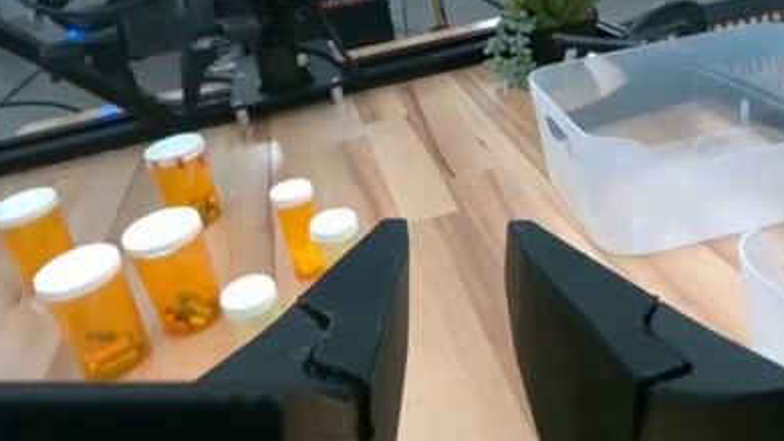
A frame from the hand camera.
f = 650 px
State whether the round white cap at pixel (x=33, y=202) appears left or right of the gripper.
left

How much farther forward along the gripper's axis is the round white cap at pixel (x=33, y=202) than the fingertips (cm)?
28.0 cm

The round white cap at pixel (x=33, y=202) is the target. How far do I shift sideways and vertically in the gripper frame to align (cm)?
25.2 cm left and 13.6 cm down

